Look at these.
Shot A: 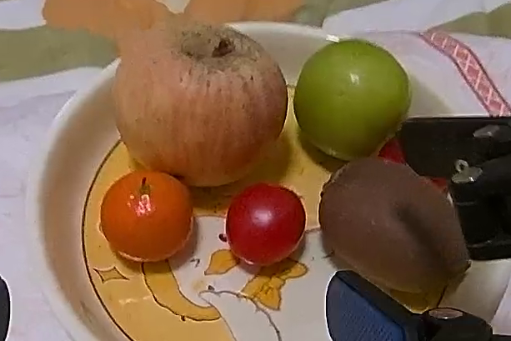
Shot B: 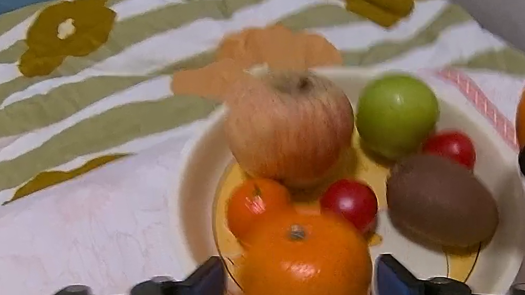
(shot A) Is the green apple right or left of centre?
right

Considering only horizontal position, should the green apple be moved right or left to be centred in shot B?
left

